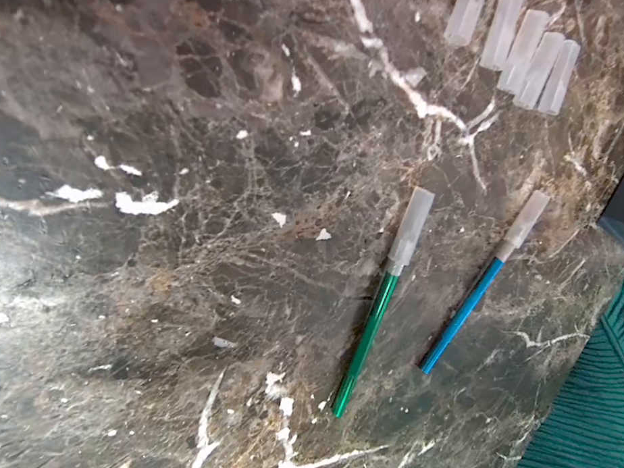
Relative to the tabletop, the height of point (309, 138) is zero centimetres.
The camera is sixteen centimetres above the tabletop.
